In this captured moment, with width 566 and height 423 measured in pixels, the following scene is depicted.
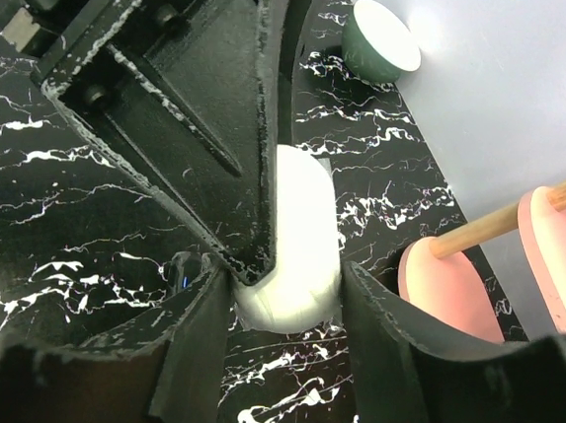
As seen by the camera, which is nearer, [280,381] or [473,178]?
[280,381]

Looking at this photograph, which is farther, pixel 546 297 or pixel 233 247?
pixel 546 297

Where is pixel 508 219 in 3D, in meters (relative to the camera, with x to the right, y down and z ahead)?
(0.273, 0.010, 0.460)

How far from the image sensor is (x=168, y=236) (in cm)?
38.3

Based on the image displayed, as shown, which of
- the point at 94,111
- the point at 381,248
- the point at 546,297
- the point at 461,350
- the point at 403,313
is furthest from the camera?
the point at 381,248

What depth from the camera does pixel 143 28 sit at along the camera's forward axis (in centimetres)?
10.4

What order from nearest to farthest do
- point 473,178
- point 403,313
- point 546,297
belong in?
1. point 403,313
2. point 546,297
3. point 473,178

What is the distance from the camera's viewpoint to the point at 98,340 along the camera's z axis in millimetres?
77

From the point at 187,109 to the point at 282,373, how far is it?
0.33 metres

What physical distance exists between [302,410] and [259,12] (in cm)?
37.5

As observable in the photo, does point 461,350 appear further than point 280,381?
No

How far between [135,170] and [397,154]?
23.71 inches

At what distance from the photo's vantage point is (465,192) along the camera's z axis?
691mm

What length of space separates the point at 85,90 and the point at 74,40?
0.51 inches

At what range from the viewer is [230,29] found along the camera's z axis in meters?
0.11

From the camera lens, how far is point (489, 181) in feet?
2.15

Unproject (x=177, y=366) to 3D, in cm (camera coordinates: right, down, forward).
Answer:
(-2.1, 3.0, 7.5)

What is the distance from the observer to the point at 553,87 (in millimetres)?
560

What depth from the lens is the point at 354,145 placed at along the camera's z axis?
23.85 inches

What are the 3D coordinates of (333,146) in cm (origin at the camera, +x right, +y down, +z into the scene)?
(7.5, -9.7, 57.8)

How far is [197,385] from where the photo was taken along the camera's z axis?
0.09 meters

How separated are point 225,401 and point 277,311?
0.26 m

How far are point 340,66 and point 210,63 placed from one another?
620mm
